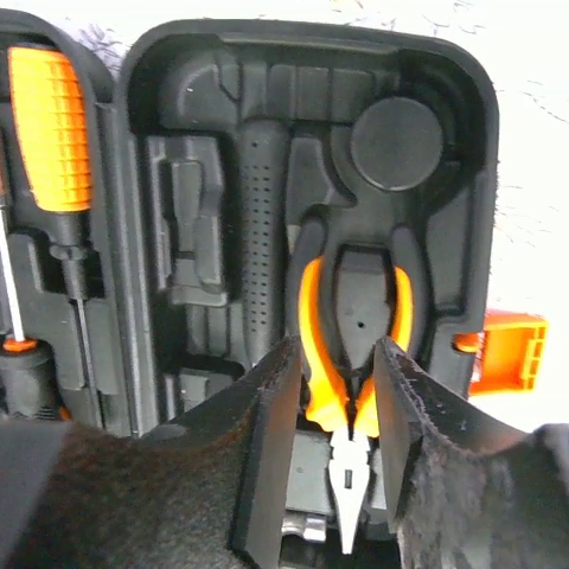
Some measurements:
Q1. In the camera image, if the gripper moves a little to the left, is it moving toward or away from the stubby screwdriver at (45, 91)?
A. away from
B. toward
A1. B. toward

Q2. If the image were rotated a full 360 degrees, which side would the black case at (187, 184) be on, left or right?
A. left
B. right
A2. A. left

Q3. If the image were flipped top to bottom before planning, on which side, right or left, would the black case at (187, 184) appear?
A. left
B. right
A3. A. left

Q4. Moving sideways at a steady speed, the stubby screwdriver at (45, 91) would exit the picture slowest by heading which way, left or right?
A. left
B. right
A4. B. right

